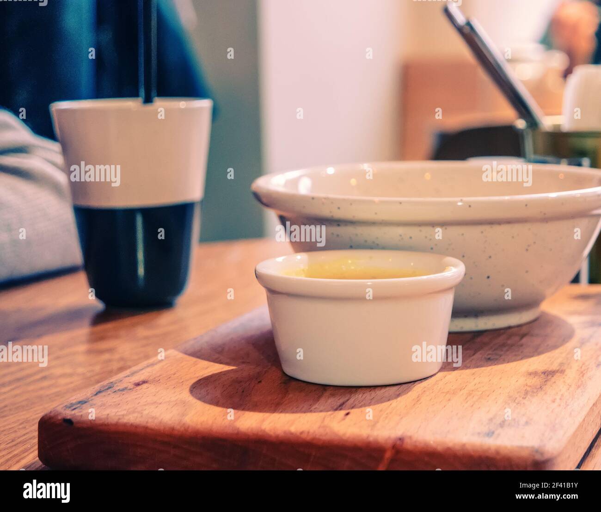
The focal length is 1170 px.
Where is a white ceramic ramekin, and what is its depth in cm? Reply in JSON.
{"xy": [359, 317], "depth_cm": 47.3}
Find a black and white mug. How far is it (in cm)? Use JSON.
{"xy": [135, 192], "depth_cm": 61.0}
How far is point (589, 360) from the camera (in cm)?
52.2
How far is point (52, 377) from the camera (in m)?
0.533
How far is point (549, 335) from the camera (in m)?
0.557
